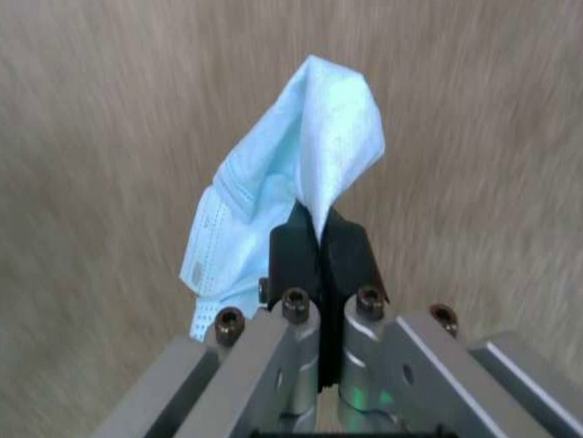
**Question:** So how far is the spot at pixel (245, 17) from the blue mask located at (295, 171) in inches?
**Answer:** Approximately 3.2 inches.

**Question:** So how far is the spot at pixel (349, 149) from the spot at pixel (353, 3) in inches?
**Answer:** Approximately 3.3 inches.

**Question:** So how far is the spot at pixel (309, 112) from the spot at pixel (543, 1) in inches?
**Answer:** Approximately 5.4 inches.

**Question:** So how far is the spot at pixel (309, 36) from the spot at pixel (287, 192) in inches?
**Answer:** Approximately 2.8 inches.

